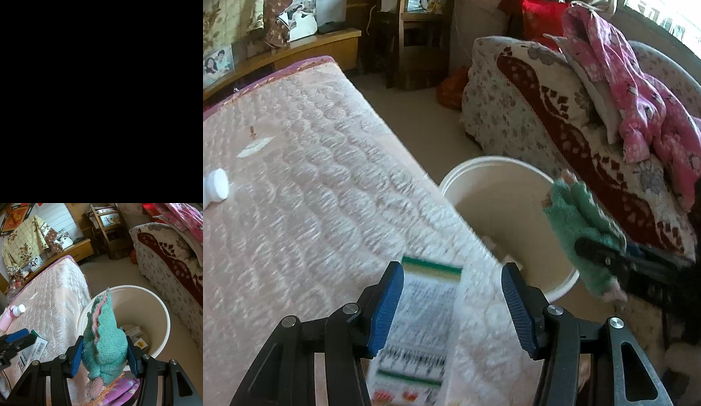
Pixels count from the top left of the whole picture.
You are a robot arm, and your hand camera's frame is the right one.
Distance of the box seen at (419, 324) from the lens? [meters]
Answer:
I'd estimate 0.141m.
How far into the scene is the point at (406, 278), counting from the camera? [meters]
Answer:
Looks like 0.161m.
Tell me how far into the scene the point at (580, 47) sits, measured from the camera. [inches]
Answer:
About 17.3in.
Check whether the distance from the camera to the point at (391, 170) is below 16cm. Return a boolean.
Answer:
False
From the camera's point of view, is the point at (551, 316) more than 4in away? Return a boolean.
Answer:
False
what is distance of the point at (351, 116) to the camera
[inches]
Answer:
11.0in from the camera.
